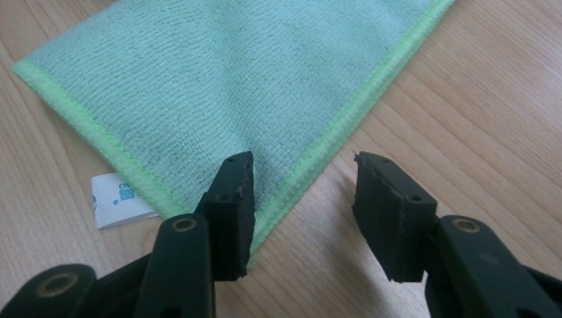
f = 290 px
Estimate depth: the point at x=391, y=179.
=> 0.076 m
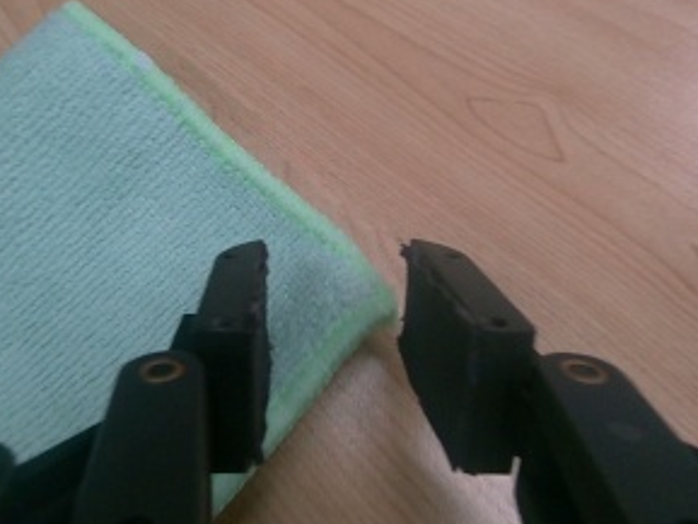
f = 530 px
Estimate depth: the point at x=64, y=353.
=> 0.105 m
